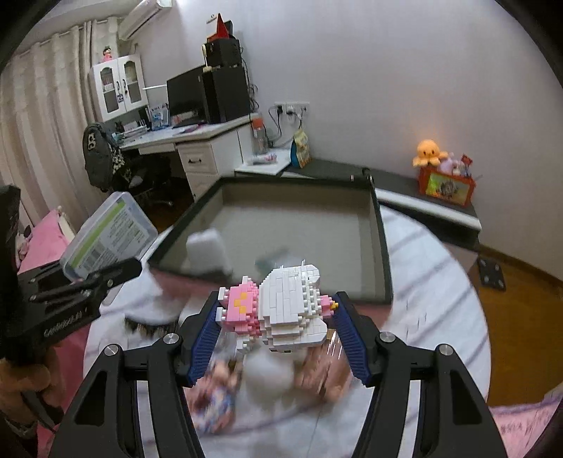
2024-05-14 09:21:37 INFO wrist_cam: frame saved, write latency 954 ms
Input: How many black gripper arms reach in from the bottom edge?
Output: Two arms.
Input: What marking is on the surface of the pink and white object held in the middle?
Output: It is covered in rows of small raised bumps.
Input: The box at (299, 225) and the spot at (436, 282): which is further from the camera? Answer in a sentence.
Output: The box is the farther one.
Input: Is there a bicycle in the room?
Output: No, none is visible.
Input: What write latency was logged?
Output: The logged write latency was 954 ms.
